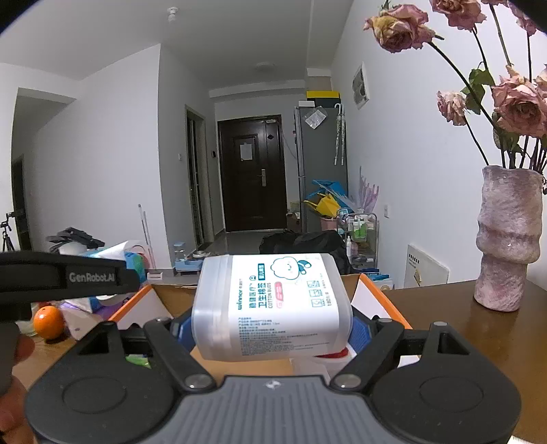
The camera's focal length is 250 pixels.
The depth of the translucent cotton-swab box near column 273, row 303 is 11.5 centimeters.
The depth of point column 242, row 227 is 467.0 centimeters.
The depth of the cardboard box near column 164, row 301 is 36.5 centimeters.
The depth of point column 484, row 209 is 31.2 centimeters.
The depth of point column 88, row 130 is 220.2 centimeters.
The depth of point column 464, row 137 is 66.5 centimeters.
